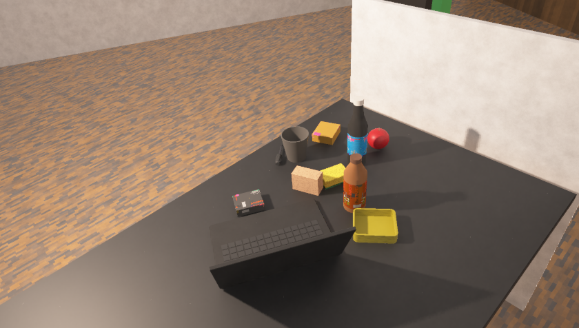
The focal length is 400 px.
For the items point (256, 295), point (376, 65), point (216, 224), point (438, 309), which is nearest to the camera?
point (438, 309)

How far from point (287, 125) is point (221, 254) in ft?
5.701

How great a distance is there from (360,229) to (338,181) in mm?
189

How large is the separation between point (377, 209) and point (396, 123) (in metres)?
0.478

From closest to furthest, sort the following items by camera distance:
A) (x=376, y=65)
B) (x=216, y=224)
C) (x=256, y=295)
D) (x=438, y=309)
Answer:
1. (x=438, y=309)
2. (x=256, y=295)
3. (x=216, y=224)
4. (x=376, y=65)

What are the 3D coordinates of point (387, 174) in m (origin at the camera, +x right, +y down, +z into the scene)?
(0.301, 0.033, 1.238)

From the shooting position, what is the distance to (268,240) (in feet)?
3.451

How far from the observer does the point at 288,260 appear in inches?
35.54

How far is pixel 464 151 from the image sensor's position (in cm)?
129.5

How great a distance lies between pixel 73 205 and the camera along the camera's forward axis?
2.223m

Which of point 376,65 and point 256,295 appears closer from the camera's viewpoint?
point 256,295

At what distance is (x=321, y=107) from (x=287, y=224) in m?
1.844

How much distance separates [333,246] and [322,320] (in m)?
0.160

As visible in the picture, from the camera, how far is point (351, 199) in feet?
3.589

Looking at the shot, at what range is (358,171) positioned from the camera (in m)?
1.042

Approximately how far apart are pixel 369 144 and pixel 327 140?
14.5cm

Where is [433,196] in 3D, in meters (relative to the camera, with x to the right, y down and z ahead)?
(0.410, 0.093, 1.149)

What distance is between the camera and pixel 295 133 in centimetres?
132.9

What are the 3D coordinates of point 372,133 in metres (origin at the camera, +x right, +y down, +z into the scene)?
(0.270, -0.100, 1.312)

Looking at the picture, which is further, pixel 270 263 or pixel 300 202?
pixel 300 202

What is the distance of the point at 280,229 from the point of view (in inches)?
42.46

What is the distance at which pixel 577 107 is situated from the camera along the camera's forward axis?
106.7 centimetres

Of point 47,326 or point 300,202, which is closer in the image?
point 47,326
